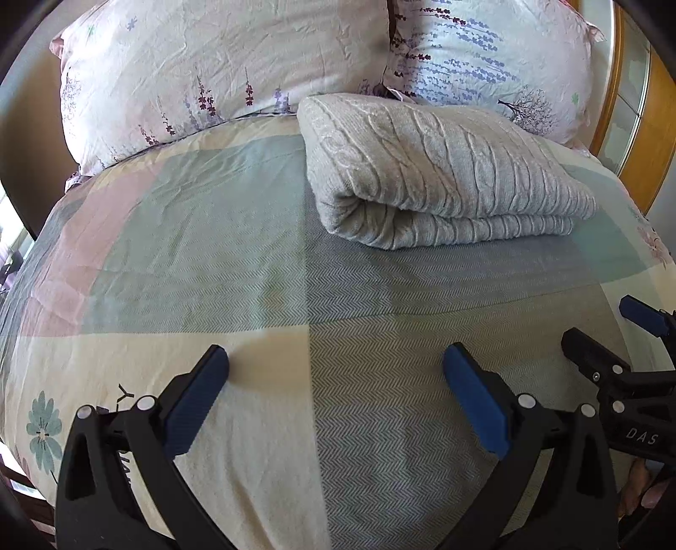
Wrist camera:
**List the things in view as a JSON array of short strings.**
["folded cable-knit item", "bed cover with large colour blocks", "floral pillow", "floral pillow", "black gripper jaws with blue pads", "part of a hand"]

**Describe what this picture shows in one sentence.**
A folded, light grey cable-knit item lies on a bed with a large-checked cover and floral pillows, with black gripper jaws with blue pads in the foreground.

**Along the viewing direction, how far away is the surface at [410, 259]? Round it.**
13 cm or so.

